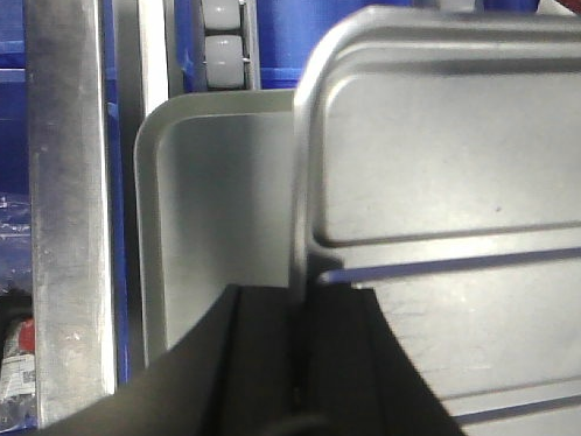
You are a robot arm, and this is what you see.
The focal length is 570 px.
1. Please identify which of point x=580, y=152 and point x=51, y=197 is nearest the camera.
1) point x=51, y=197
2) point x=580, y=152
2
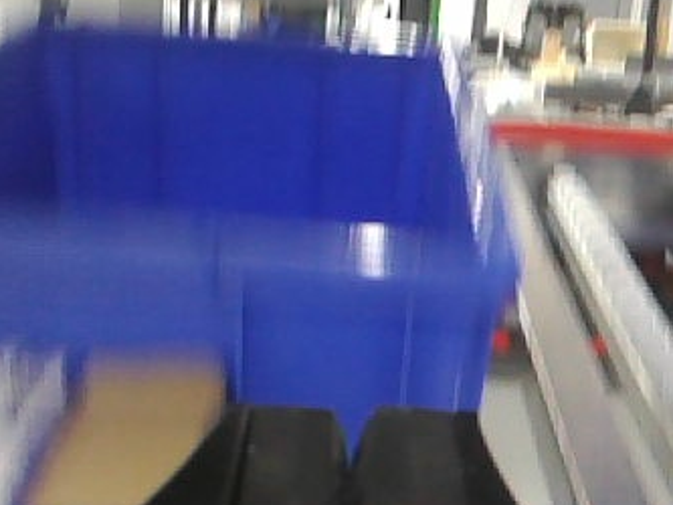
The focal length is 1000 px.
2. Please identify which of point x=104, y=402 and point x=193, y=69 is nearest the camera.
1) point x=193, y=69
2) point x=104, y=402
2
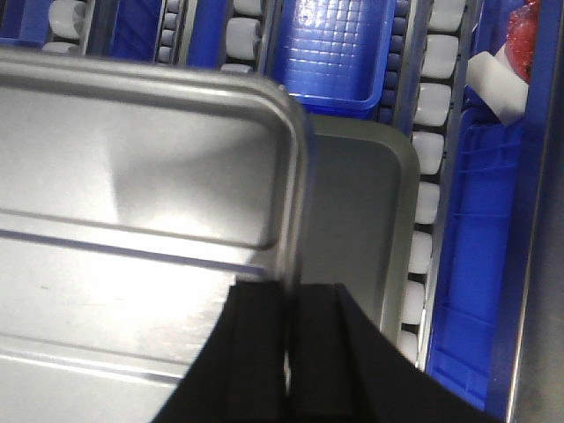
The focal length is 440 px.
3. Please identify which of point x=270, y=347 and point x=537, y=78 is nearest the camera.
1) point x=537, y=78
2) point x=270, y=347
2
